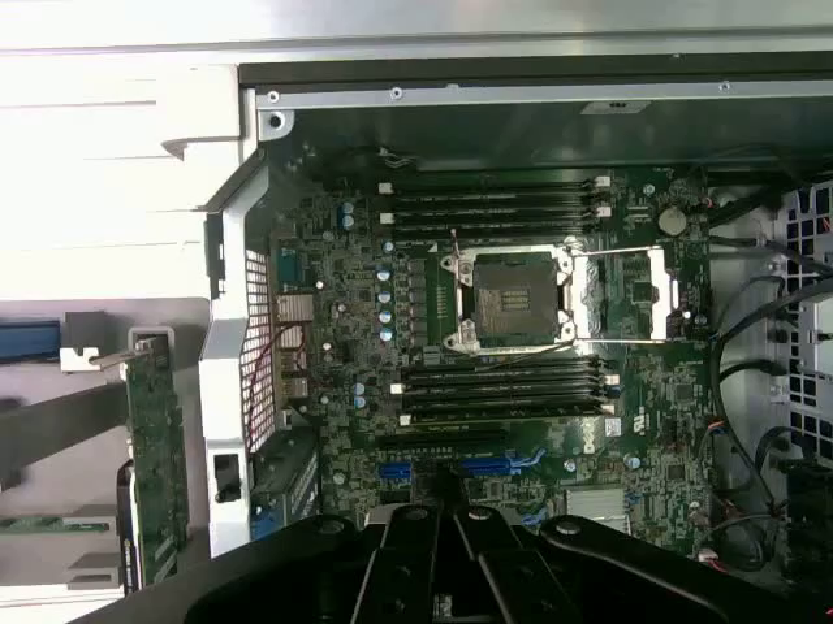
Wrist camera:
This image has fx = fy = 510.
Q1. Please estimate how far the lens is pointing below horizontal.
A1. 89 deg.

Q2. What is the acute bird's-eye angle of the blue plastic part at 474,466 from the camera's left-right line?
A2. 0 deg.

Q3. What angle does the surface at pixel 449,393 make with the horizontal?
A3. 3 deg.

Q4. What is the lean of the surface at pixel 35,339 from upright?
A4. 1 deg.

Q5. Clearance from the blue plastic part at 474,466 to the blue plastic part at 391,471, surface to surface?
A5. 3.7 centimetres.

